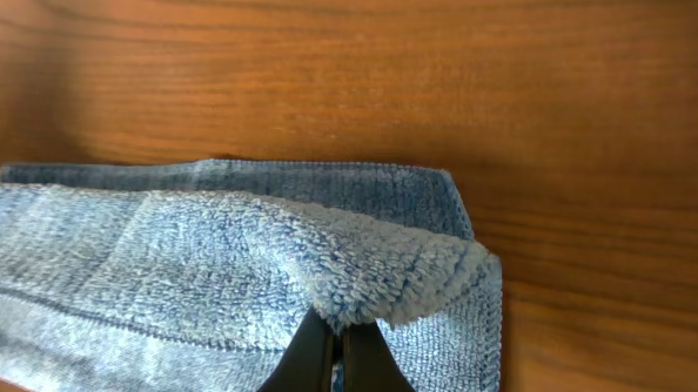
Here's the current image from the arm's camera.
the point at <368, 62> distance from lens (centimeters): 17.2
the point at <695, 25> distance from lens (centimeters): 13.1
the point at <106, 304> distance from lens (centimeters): 17.5
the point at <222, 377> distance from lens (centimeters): 15.4
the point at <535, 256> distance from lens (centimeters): 13.6
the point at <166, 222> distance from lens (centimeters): 17.1
